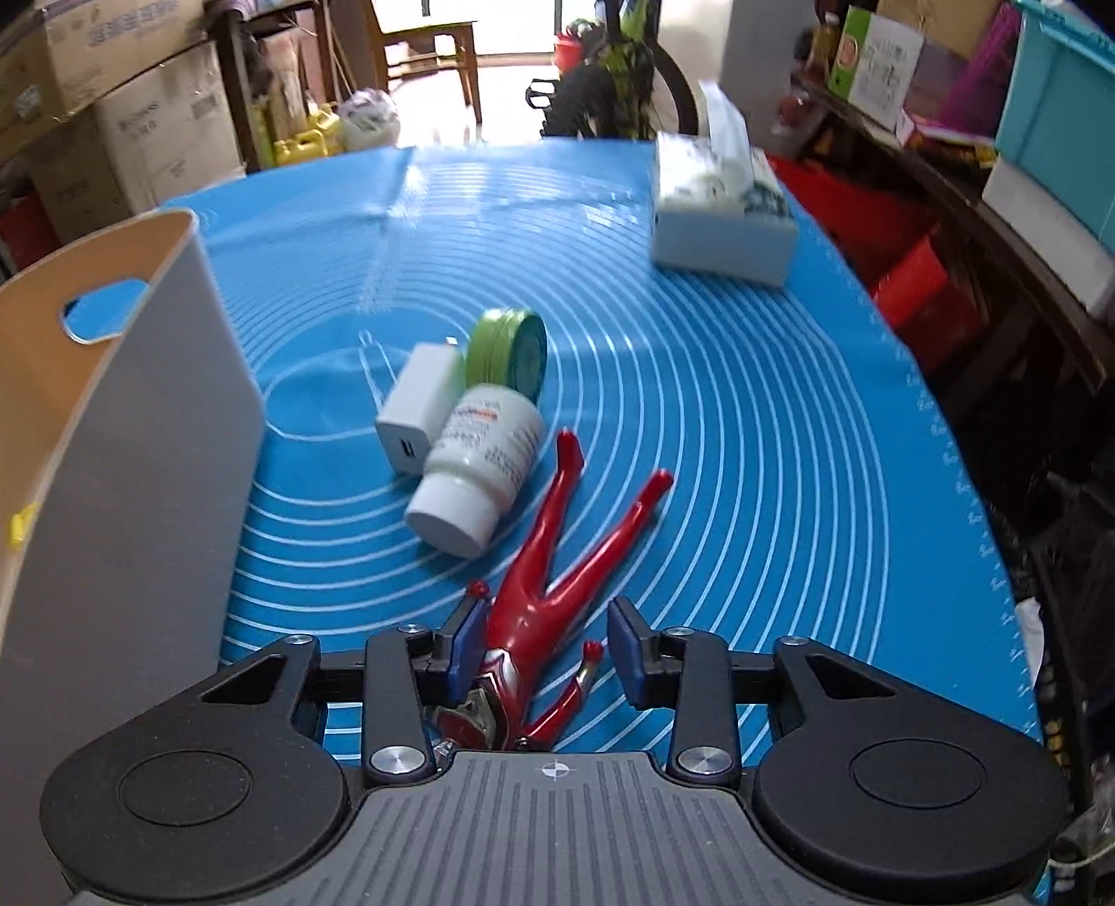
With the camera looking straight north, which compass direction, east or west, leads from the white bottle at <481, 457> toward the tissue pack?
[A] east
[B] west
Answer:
[A] east
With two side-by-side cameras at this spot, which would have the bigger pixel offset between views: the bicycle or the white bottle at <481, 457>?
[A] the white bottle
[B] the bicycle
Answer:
[A] the white bottle
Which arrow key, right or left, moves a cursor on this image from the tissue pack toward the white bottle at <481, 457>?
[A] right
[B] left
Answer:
[B] left
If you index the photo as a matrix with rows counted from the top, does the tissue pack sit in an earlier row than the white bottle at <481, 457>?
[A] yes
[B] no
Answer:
[A] yes
